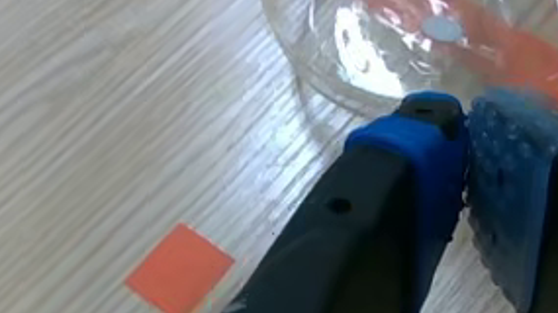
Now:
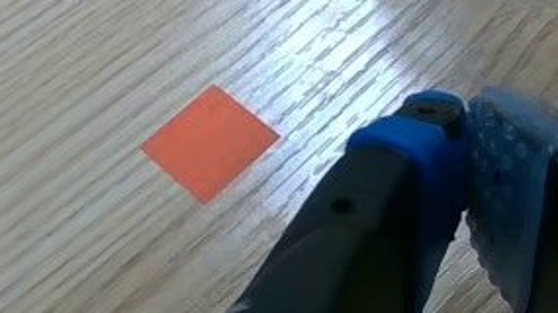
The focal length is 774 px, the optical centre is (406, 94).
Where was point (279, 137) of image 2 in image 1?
[234, 261]
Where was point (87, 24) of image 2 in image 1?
[72, 182]
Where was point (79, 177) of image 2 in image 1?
out of view
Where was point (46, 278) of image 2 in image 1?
out of view
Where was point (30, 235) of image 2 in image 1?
out of view
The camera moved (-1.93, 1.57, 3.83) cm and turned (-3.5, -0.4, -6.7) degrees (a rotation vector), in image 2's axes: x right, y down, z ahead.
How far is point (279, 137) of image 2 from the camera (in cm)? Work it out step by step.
Match in image 1: (234, 261)
Lens distortion: small
Corrected for the turn = (234, 261) rotated by (3.5, 0.4, 6.7) degrees = (226, 191)
Shift in y = 191 - 137 = 54 px
Pixels from centre = 191 - 94 = 97 px
Depth = (focal length * move down - pixels from centre * move ahead) / shift = (774 * 1.57 - 97 * 3.83) / 54 = (1215.18 - 371.51) / 54 = 843.67 / 54 = 15.6 cm
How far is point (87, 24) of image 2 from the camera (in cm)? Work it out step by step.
Match in image 1: (72, 182)
Lens distortion: small
Corrected for the turn = (72, 182) rotated by (3.5, 0.4, 6.7) degrees = (74, 95)
Shift in y = 95 - 24 = 71 px
Pixels from centre = 95 - 94 = 1 px
Depth = (focal length * move down - pixels from centre * move ahead) / shift = (774 * 1.57 - 1 * 3.83) / 71 = (1215.18 - 3.83) / 71 = 1211.35 / 71 = 17.1 cm
